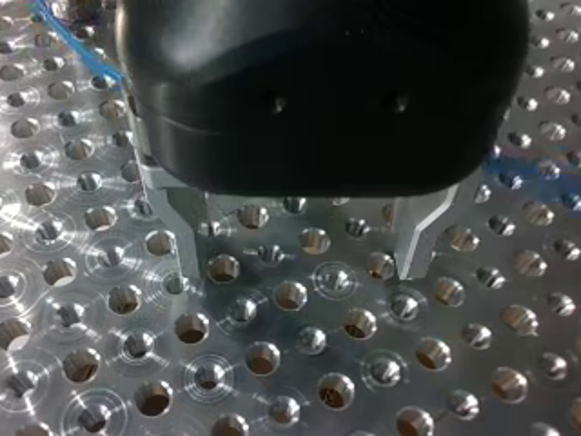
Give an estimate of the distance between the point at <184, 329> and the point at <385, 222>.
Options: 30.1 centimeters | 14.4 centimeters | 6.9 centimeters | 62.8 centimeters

6.9 centimeters

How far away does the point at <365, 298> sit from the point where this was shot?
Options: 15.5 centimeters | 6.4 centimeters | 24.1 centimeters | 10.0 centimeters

15.5 centimeters

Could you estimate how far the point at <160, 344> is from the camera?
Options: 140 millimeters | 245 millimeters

140 millimeters

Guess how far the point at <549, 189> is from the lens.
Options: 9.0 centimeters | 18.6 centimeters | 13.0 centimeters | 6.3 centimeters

18.6 centimeters

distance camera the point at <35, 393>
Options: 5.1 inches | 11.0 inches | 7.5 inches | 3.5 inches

5.1 inches

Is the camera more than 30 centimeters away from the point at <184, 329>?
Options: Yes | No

No

